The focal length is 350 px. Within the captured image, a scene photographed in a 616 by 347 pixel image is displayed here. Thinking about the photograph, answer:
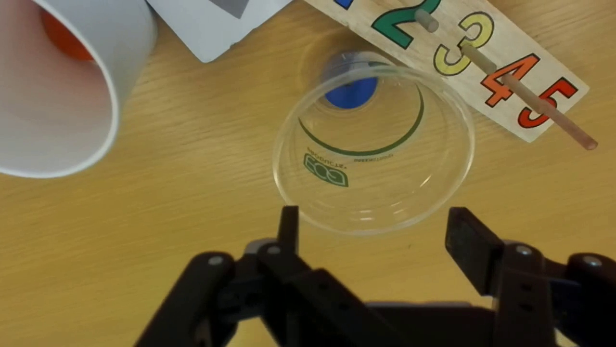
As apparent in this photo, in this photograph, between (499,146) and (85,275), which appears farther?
(85,275)

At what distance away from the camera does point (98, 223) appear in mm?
328

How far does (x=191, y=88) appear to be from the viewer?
254 millimetres

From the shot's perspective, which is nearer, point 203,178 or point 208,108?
point 208,108

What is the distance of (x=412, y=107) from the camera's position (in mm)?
271

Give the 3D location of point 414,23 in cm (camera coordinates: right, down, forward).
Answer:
(6.2, -9.0, 20.9)

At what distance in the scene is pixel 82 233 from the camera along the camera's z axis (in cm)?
33.4

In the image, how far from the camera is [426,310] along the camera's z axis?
0.310 ft

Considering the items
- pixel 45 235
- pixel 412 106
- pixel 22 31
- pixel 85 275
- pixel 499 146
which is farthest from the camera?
pixel 85 275

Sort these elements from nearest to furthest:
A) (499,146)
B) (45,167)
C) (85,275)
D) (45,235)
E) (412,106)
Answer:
(45,167) → (412,106) → (499,146) → (45,235) → (85,275)

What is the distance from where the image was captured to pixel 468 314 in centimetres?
9.3

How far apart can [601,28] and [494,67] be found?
0.274ft

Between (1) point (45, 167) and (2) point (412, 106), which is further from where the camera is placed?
(2) point (412, 106)

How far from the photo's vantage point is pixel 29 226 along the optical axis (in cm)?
32.6

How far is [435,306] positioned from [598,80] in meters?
0.270

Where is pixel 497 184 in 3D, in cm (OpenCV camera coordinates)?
(17.1, 0.8, 32.1)

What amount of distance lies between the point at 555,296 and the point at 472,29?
0.164 metres

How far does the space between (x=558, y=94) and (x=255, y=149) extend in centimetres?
22.8

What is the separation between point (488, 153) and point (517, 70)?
8.3cm

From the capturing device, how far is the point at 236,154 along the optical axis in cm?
28.9

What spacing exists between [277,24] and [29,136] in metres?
0.152

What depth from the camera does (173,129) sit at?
273 mm

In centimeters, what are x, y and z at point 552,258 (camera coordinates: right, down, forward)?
(26.8, 9.2, 39.0)
